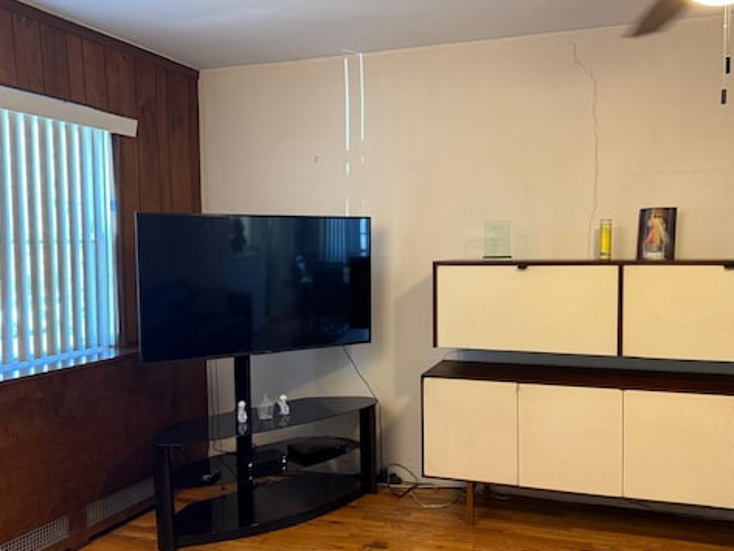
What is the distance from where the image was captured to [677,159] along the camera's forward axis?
312 cm

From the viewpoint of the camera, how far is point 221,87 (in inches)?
157

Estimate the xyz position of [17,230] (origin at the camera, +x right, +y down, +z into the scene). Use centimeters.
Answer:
(-156, -20, 291)

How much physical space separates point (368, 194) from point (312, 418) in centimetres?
133

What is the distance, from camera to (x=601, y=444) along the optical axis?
287 centimetres

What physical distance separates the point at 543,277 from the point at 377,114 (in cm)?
140

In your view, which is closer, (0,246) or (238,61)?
(0,246)

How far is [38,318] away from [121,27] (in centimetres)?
149

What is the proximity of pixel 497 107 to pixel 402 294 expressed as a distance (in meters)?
1.17

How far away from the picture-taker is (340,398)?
3659 mm

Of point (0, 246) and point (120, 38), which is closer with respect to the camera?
point (0, 246)

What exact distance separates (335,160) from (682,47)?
1.93m

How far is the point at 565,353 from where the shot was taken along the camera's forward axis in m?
3.00

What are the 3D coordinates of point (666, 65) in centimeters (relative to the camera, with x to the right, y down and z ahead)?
(151, -105, 312)

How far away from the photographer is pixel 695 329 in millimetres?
2763

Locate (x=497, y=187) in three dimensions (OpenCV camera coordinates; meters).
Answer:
(0.72, -0.49, 3.44)

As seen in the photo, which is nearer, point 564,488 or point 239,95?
point 564,488

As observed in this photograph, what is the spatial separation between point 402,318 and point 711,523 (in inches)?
74.7

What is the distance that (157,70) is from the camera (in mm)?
3701

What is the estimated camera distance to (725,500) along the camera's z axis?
105 inches

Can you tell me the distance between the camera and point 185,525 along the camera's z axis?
311 centimetres
